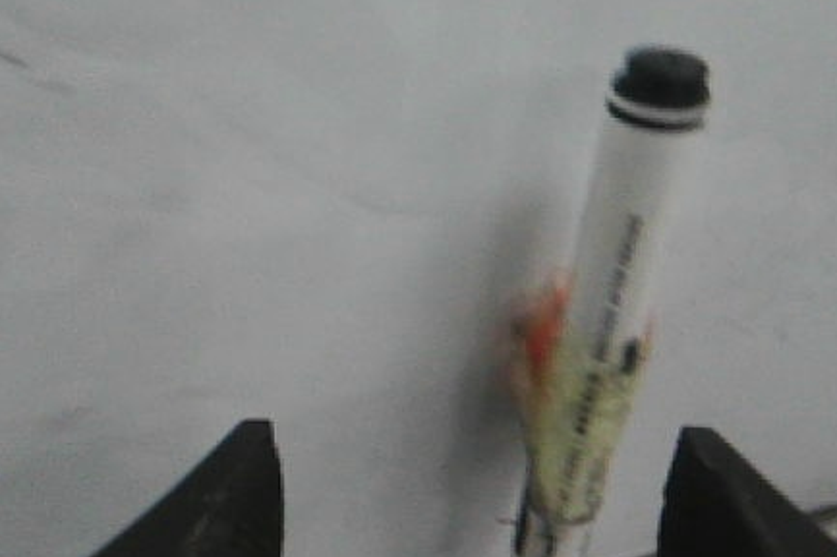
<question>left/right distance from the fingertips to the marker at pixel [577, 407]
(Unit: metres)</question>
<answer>Right by 0.018 m</answer>
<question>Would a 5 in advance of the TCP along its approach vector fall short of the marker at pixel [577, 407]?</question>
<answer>No</answer>
